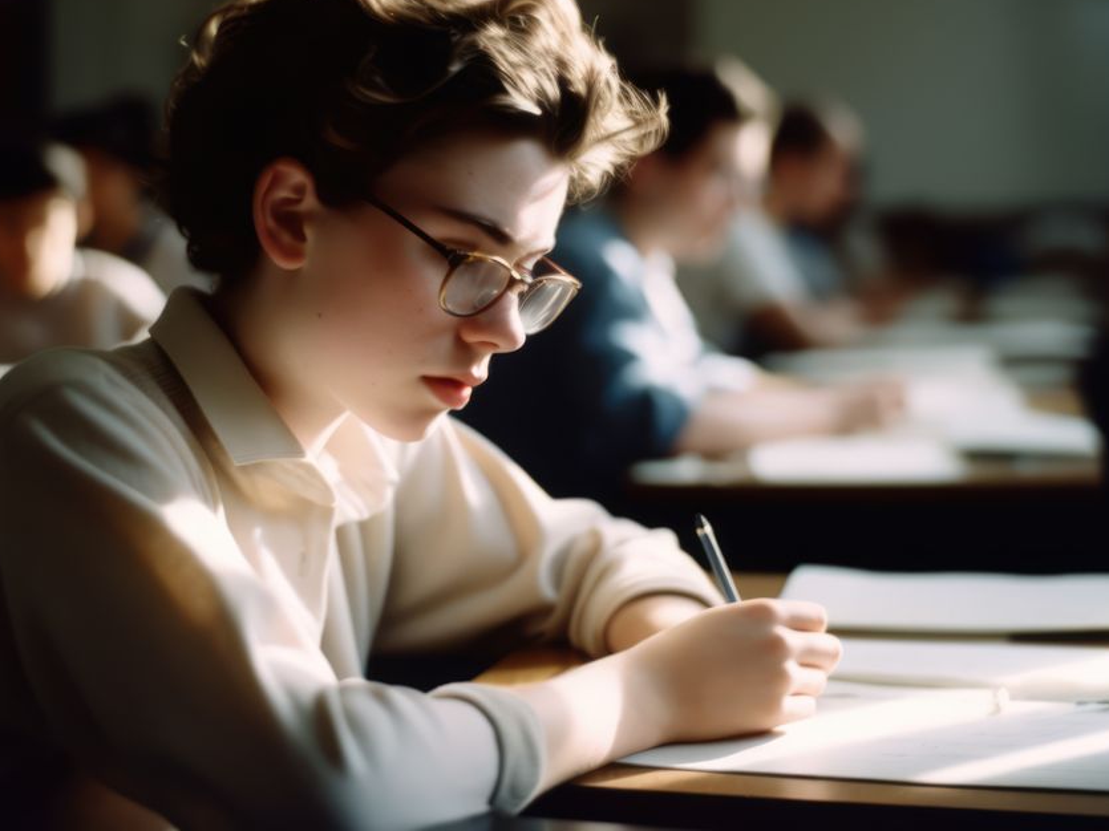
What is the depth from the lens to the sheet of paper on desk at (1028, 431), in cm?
243.8
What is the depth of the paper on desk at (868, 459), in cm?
231.1
